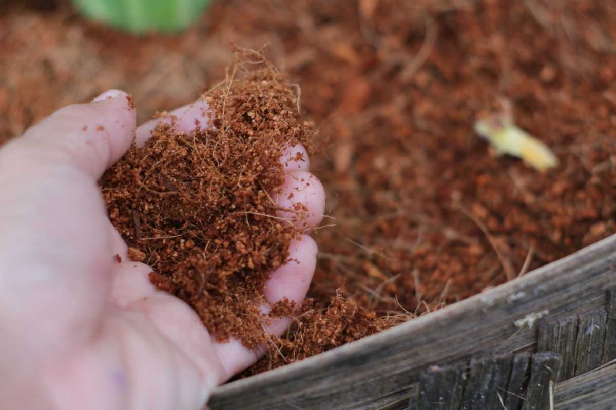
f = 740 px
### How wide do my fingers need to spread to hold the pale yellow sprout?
0.4 inches

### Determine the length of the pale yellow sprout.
1.3 inches

